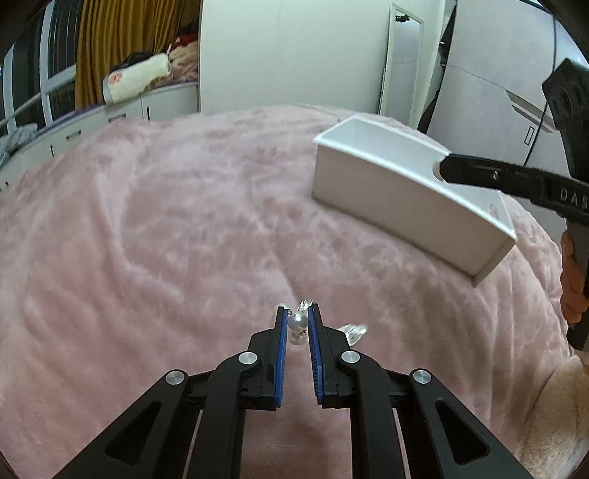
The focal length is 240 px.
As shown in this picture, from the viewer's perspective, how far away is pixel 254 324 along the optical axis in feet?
0.59

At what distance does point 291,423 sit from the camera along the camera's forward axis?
0.411ft

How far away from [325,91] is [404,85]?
71.2 centimetres

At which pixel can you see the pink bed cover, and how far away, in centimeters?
[176,227], 23.3 centimeters

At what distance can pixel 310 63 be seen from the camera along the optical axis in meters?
1.08

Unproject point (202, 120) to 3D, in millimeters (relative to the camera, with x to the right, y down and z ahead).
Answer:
(-254, -336, 556)

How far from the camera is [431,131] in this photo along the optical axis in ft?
5.26

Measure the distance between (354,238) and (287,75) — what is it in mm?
1230

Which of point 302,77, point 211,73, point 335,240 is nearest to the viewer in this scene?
point 335,240

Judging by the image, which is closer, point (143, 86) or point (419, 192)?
point (419, 192)

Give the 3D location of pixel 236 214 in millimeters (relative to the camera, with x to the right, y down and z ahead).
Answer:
(-70, -30, 276)

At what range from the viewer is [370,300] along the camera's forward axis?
0.22 m

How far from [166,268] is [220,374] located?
0.16 m

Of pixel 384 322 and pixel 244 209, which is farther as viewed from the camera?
pixel 244 209

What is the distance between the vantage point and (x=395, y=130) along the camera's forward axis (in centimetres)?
35.7

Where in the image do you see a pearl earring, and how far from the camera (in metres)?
(297,321), 0.113 metres

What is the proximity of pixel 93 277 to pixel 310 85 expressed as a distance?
143.2 cm

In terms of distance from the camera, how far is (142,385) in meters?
0.12

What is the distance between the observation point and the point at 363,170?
270 mm
